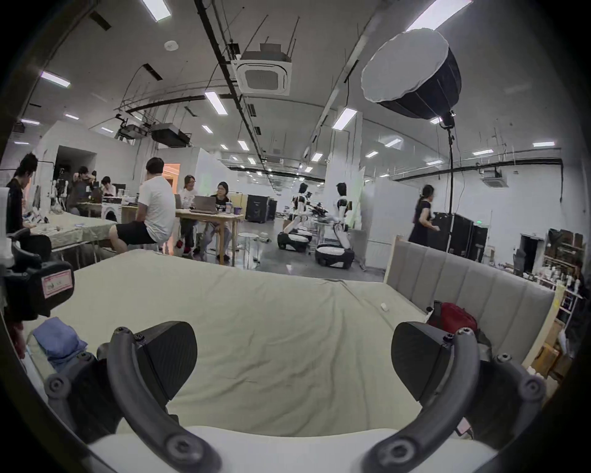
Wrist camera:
1. Of the surface at (x=325, y=131) and the surface at (x=232, y=344), which is a longer way from the camera? Return JSON.
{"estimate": "surface at (x=325, y=131)"}
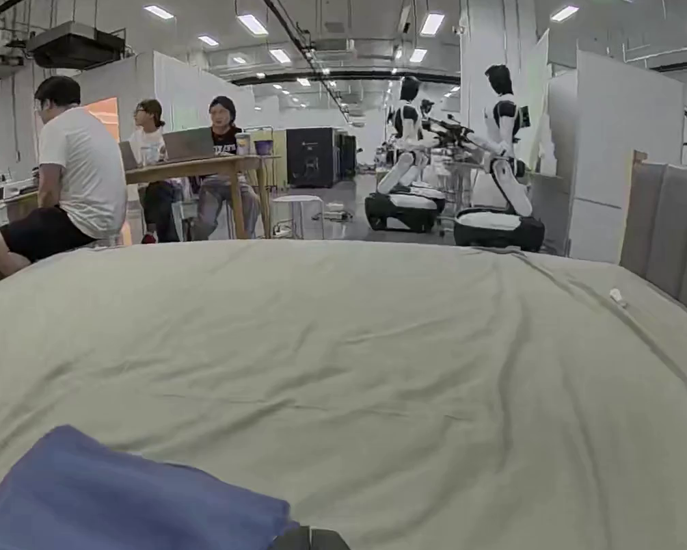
2. Of the surface at (x=597, y=118) and the surface at (x=295, y=366), which is a longer way from the camera? Return JSON.
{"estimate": "surface at (x=597, y=118)"}
